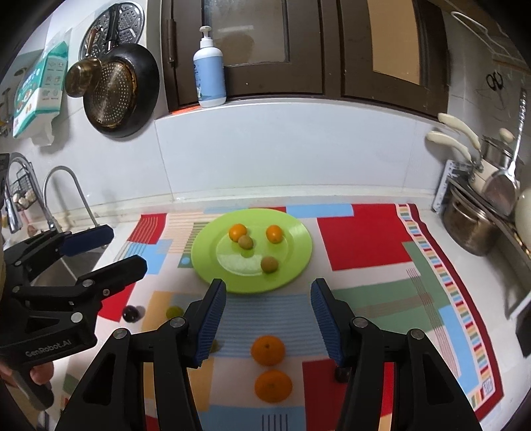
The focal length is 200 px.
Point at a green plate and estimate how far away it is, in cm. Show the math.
Position in the image: (216, 258)
Edge pixels: (191, 251), (311, 251)
Size in pixels = 311 - 191 = 120 px
Physical size ≈ 21.4 cm
Distance = focal length × physical size / size in pixels = 200 × 21.4 / 120 = 35.7 cm
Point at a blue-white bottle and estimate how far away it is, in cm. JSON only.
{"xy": [209, 74], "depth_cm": 29.8}
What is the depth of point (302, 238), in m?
0.370
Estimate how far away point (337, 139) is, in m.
0.381
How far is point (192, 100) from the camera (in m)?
0.378
